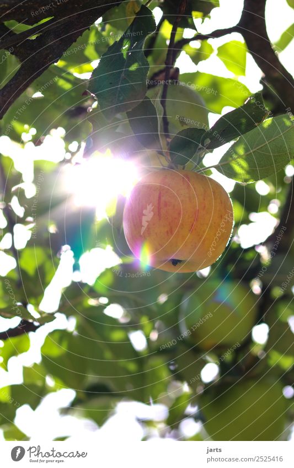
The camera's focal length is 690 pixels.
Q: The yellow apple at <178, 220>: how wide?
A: Maybe 0.07 metres.
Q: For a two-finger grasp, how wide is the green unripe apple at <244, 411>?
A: 0.07 metres, roughly.
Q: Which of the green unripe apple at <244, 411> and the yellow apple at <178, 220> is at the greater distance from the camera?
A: The green unripe apple is the farther one.
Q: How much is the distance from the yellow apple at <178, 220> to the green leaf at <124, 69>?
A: About 0.10 metres, straight-line.
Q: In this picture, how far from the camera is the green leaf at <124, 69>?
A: I'd say 0.44 metres.
